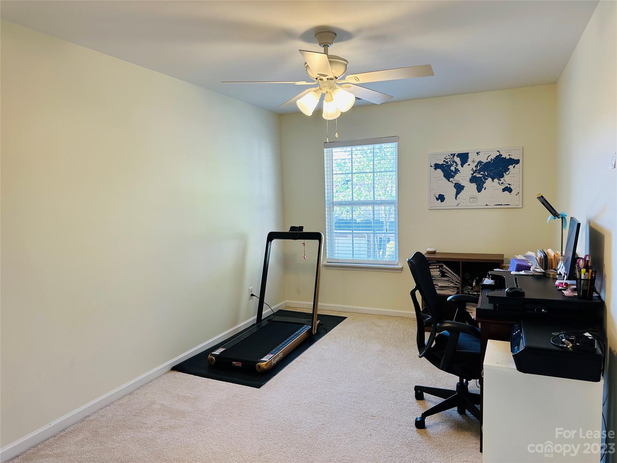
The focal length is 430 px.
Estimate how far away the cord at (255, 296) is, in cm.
473.3
